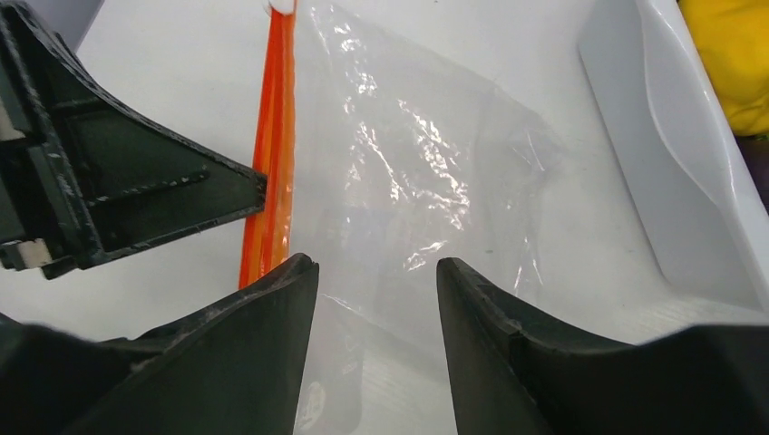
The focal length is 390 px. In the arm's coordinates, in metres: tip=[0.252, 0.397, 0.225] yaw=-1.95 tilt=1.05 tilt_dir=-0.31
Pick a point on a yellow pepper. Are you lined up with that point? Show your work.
Yellow pepper: pixel (727, 23)
Spot straight below the gripper: (406, 276)
Gap right in the image ≈ 0.179 m
Gap up in the image ≈ 0.127 m
Image right, in the arm's axes = (cos(yaw), sin(yaw)) = (cos(-1.95), sin(-1.95)) = (-0.370, -0.929)
Image up, in the arm's axes = (-sin(yaw), cos(yaw)) = (0.929, -0.370)
Move = gap right × image right + gap up × image up = 0.179 × (-0.370, -0.929) + 0.127 × (0.929, -0.370) = (0.052, -0.213) m
Goal = tip + move = (0.252, 0.397) + (0.052, -0.213) = (0.304, 0.184) m
Distance to move = √(0.052² + (-0.213)²) = 0.219 m
Lined up (within 0.02 m)? 0.219 ≥ 0.02, so no
